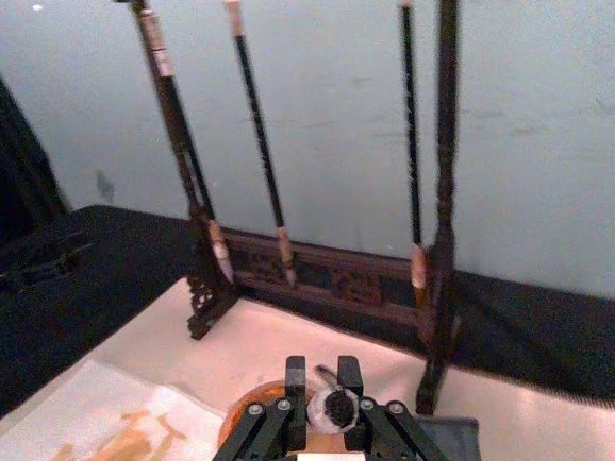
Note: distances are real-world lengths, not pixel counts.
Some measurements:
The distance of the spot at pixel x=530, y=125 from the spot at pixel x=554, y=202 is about 78 mm.
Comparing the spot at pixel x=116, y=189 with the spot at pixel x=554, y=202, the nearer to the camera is the spot at pixel x=554, y=202.
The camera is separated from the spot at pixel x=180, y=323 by 490 mm.
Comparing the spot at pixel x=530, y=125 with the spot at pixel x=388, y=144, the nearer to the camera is the spot at pixel x=530, y=125.
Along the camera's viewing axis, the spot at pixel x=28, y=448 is 368 mm out.
